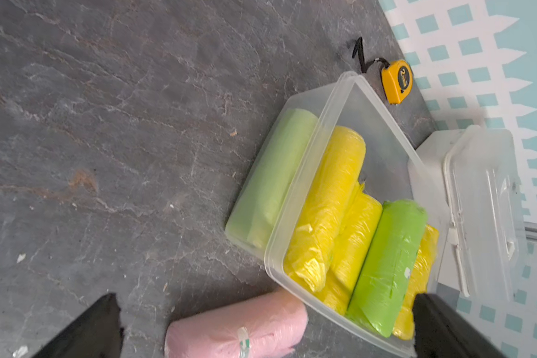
Prompt: Should someone push the thin yellow roll at pixel (x=334, y=186) leftward, as the camera sees it, to bring it within the gripper's reach?
Response: yes

Prompt: Which direction, right or left, is a sideways-moving arm going if it passes over the pink trash-bag roll at pixel (x=217, y=341) before the thin yellow roll at pixel (x=334, y=186)?
Response: right

